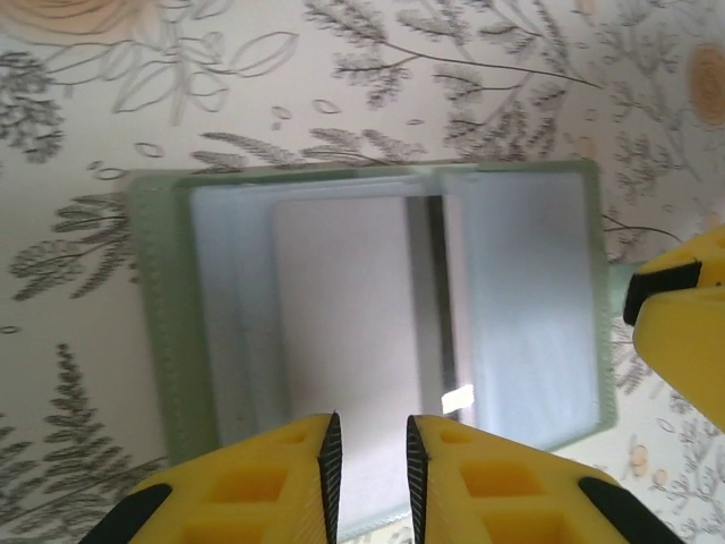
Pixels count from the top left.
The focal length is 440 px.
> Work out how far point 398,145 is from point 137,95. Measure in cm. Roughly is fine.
7 cm
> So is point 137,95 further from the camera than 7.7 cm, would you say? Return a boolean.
true
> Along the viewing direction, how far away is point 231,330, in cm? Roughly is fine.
11 cm
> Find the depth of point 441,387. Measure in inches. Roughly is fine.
5 in
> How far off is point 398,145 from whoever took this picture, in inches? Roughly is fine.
5 in
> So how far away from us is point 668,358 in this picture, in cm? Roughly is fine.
10 cm
